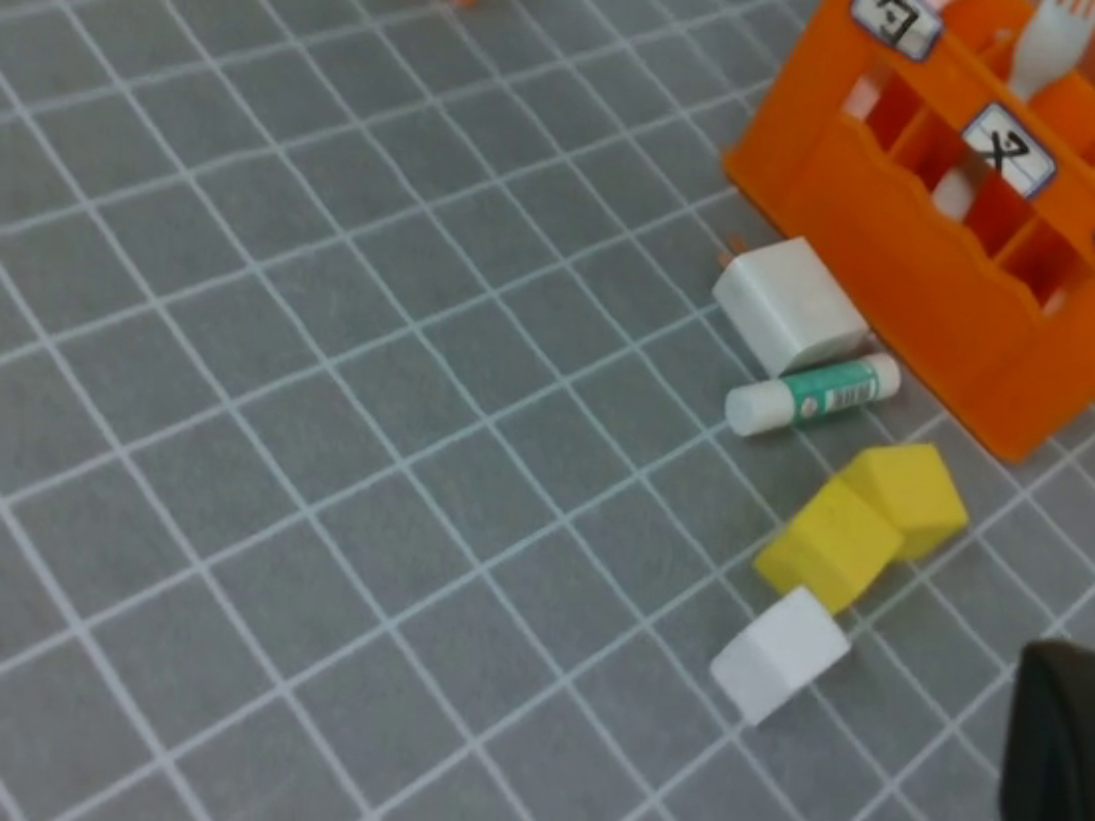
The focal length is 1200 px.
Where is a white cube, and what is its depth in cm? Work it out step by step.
Position in the image: (782, 655)
Opposite edges: (727, 695), (828, 615)
Size in pixels = sqrt((828 - 727)^2 + (695 - 615)^2) = 129 px
Actual size ≈ 4.5 cm
Depth = focal length * actual size / size in pixels = 1200 * 4.5 / 129 = 41.9 cm
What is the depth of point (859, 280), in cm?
55.3
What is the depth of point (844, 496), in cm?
44.4
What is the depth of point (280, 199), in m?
0.47
